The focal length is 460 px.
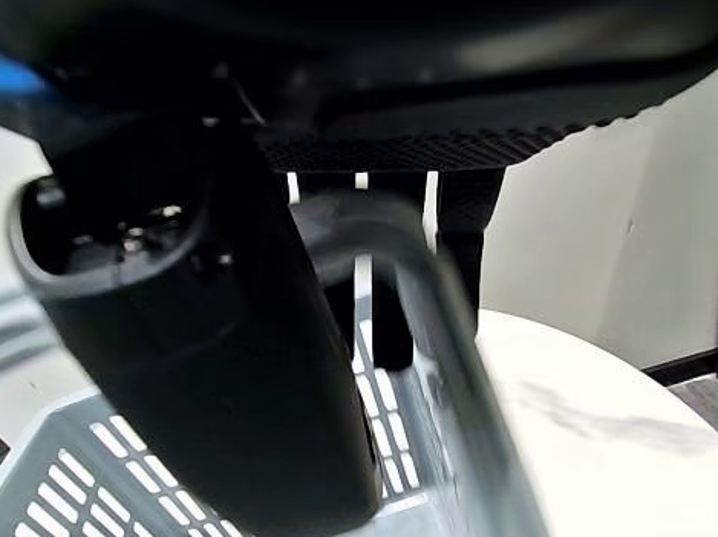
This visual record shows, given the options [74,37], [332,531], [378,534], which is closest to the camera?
[74,37]

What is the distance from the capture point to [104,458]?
0.296m

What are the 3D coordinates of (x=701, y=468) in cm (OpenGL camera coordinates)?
(24.7, -14.4, -31.7)

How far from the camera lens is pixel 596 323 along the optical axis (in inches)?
30.53

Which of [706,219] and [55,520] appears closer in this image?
[55,520]

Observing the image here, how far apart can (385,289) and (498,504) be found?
61mm

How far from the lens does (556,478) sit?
351 mm

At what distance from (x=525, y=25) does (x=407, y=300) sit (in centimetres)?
6.9

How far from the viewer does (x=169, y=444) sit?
6.0 centimetres

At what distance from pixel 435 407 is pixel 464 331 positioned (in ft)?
0.075

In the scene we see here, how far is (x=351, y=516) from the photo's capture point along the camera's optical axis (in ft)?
0.248

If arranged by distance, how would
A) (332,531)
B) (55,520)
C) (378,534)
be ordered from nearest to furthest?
(332,531)
(55,520)
(378,534)

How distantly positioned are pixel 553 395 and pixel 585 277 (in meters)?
0.378

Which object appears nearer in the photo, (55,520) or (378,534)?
(55,520)

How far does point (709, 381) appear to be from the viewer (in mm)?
815

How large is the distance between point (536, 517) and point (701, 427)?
1.113 ft

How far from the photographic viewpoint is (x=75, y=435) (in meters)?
0.286

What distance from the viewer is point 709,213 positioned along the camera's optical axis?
717mm

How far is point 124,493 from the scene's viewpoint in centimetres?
30.0

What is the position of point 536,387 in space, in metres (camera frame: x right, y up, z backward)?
(0.174, -0.117, -0.439)

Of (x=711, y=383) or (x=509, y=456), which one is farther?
(x=711, y=383)

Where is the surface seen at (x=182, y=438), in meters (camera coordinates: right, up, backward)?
(-0.023, -0.023, -0.059)

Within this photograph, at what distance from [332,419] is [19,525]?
0.273 meters
